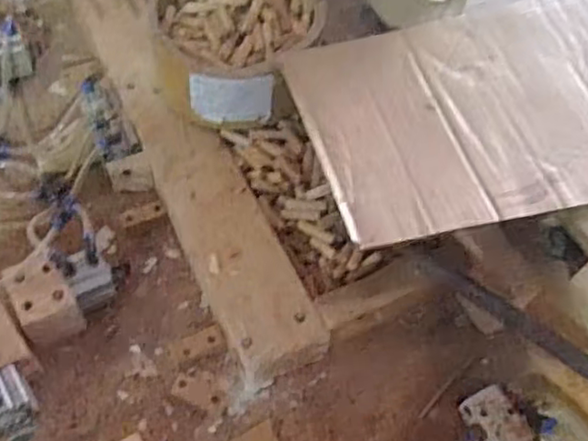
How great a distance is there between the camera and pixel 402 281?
2.431 ft

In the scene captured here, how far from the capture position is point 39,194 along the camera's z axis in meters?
0.82

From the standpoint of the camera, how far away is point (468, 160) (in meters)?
0.67

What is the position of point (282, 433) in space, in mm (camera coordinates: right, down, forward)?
(-13, 231, 672)

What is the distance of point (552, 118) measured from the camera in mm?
711

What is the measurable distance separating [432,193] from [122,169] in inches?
15.84

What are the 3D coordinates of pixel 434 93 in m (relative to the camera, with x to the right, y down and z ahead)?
(0.153, -0.138, 0.720)

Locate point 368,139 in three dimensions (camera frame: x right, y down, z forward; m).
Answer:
(0.077, -0.084, 0.682)

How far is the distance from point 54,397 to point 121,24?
0.57 metres

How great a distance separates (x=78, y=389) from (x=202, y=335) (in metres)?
0.15

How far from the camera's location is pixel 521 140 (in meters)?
0.69

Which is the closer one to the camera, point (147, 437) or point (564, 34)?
point (147, 437)

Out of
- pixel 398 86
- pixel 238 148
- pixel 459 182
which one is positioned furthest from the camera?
pixel 238 148

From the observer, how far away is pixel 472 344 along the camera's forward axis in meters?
0.73

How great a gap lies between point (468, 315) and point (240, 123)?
0.38 m

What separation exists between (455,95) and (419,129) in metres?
0.07

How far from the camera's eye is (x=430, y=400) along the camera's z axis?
721 millimetres

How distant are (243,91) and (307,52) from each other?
8.9 cm

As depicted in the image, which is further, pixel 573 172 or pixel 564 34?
pixel 564 34

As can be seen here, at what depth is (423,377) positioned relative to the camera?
0.73 metres

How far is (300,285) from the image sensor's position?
70.9 cm

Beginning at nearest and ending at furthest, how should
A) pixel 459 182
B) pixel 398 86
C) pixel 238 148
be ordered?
pixel 459 182 → pixel 398 86 → pixel 238 148

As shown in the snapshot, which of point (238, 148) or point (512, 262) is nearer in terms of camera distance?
point (512, 262)
